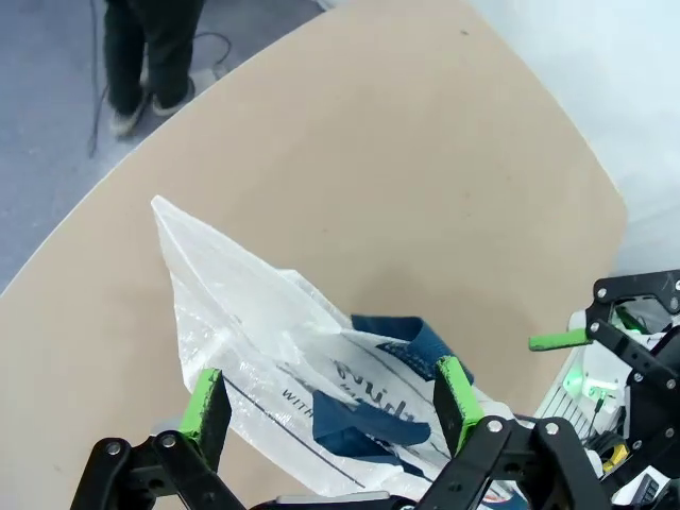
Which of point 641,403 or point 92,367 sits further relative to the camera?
point 92,367

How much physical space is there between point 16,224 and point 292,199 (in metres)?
1.260

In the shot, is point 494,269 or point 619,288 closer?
point 619,288

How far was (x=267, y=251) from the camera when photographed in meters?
0.387

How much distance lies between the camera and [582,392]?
68.5 centimetres

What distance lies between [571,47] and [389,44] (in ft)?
2.598

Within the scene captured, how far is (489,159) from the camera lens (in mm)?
483

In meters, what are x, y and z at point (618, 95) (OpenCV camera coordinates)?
(0.820, -0.485, 0.842)

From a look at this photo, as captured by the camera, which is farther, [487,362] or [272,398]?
[487,362]

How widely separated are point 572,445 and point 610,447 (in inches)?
35.77

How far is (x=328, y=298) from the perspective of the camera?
0.401 meters

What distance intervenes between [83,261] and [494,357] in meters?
0.490

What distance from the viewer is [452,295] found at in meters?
0.444

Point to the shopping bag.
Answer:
(234, 318)

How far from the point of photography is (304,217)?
1.318 ft

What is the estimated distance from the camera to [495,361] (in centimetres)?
45.5

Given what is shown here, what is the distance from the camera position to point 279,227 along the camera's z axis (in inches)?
15.49

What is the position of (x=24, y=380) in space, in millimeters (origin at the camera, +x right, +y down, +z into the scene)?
(-335, 128, 297)
